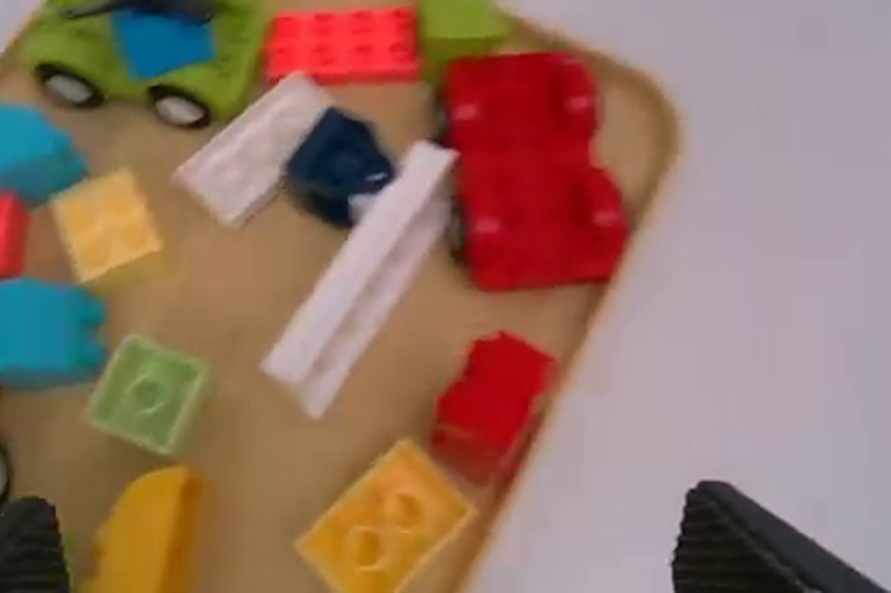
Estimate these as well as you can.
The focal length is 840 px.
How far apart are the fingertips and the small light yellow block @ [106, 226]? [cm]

24.3

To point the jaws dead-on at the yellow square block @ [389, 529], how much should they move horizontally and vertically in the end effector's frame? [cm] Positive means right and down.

(0.7, 12.7)

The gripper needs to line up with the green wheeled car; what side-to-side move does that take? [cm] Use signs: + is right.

-5.7

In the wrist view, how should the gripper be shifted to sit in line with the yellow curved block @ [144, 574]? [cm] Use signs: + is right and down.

(-6.7, 13.0)

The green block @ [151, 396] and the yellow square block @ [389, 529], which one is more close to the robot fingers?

yellow square block

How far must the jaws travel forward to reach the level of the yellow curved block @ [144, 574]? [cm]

11.0

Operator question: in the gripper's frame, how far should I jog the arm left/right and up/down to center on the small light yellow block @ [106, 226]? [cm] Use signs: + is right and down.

(-9.8, 6.4)

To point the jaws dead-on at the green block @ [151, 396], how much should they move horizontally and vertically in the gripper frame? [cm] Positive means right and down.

(-7.4, 10.4)

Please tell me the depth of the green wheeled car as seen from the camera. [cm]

33.6

